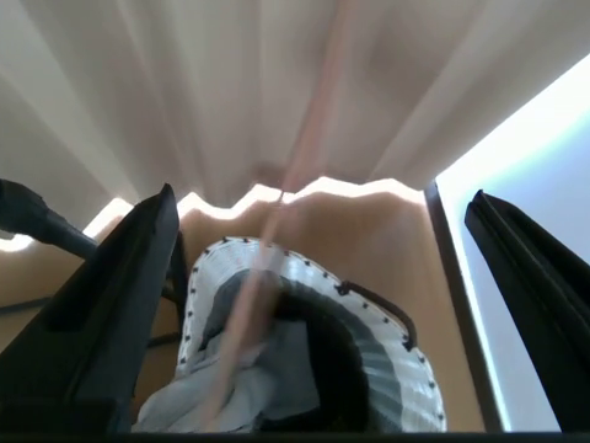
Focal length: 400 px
1. How far away does the point at x=84, y=217 sit from the point where this was shot? Roughly is fine. Tell me briefly.
Estimated at 980 millimetres.
2. How far is the point at x=509, y=251 from the point at x=213, y=227? Roughly is fine. Tell me briefly.
Just about 944 millimetres.
3. What's the straight distance from the point at x=84, y=217 over to the point at x=44, y=291? Roughly is fine. Answer in a sentence.
It comes to 200 millimetres.
4. How far back from the lens is the point at x=213, y=227? Roughly is fine. Tell me briefly.
1056 millimetres.
